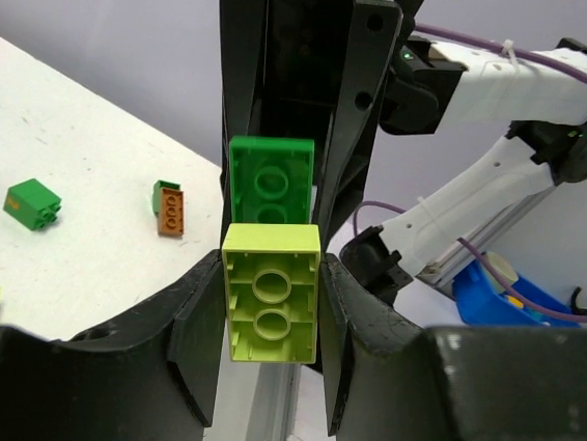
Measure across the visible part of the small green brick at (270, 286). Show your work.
True span ≈ 5.0 cm
Opposite edges: (269, 361), (271, 224)
Span in pixels = √((271 - 269)² + (361 - 224)²) = 137 px
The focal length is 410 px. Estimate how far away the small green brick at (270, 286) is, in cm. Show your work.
Distance = focal length × true span / span in pixels = 410 × 5.0 / 137 = 15.0 cm
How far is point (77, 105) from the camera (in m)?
0.632
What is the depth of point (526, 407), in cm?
3.0
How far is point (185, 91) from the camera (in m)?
0.733
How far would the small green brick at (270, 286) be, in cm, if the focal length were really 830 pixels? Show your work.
Distance = focal length × true span / span in pixels = 830 × 5.0 / 137 = 30.3 cm
